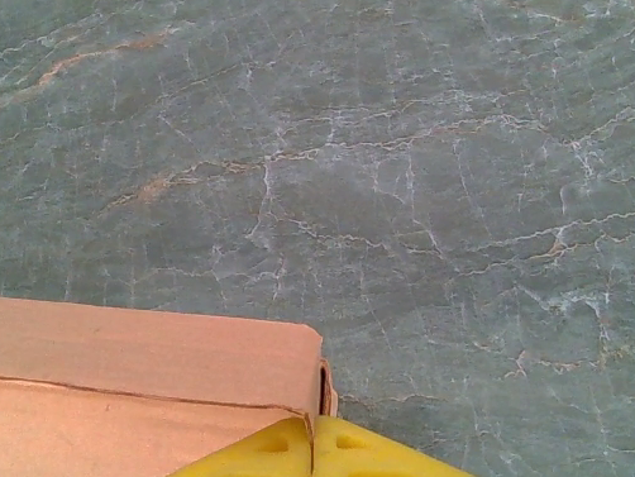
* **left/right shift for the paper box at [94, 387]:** left: 41 mm
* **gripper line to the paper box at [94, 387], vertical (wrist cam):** up: 11 mm
